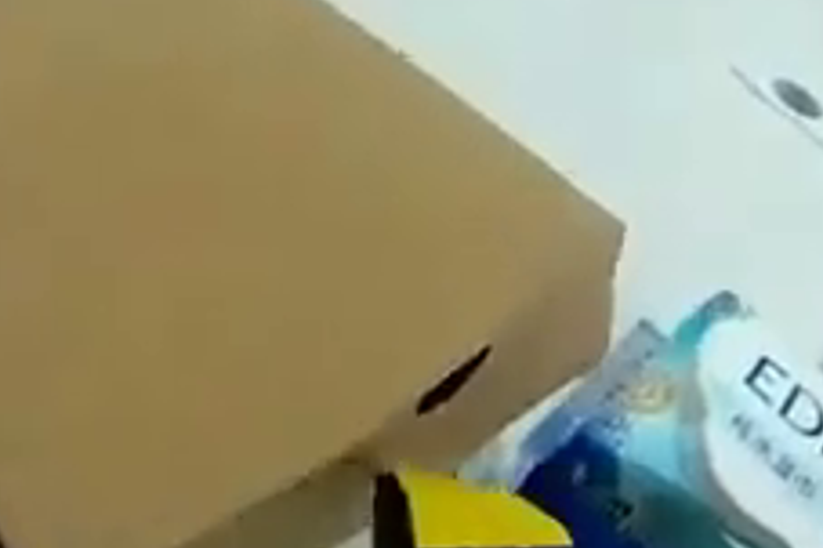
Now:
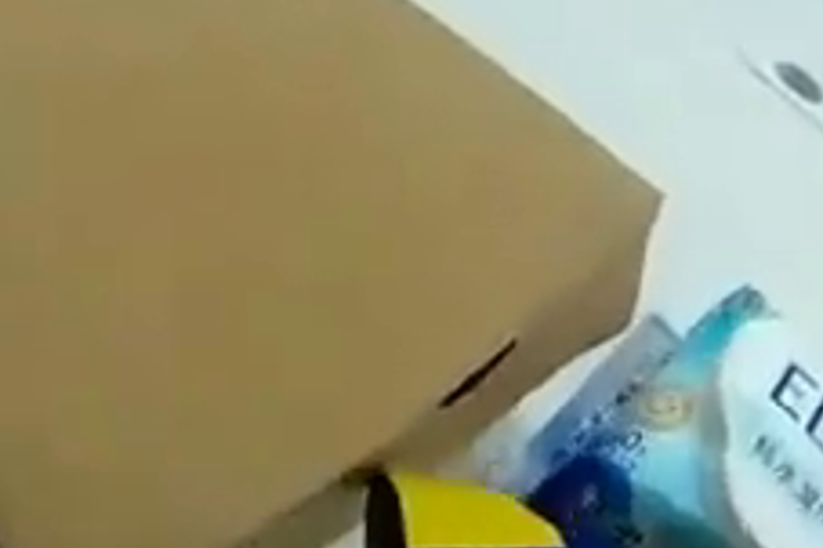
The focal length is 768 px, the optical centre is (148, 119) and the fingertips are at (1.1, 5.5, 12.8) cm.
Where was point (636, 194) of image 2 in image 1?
[601, 224]
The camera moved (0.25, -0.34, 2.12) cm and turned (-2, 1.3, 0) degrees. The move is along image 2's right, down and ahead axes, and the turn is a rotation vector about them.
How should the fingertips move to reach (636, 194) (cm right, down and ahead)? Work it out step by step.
Match in image 1: (601, 224)
Lens distortion: too large to triangulate
Estimated depth ≈ 13.6 cm
Right of the camera ≈ 10.1 cm
Down from the camera ≈ 1.6 cm
From the fingertips = (right, down, depth) − fingertips = (10.1, 1.6, 13.6) − (1.1, 5.5, 12.8) = (9.0, -3.9, 0.8) cm
Would closing now pinch that exact spot? no
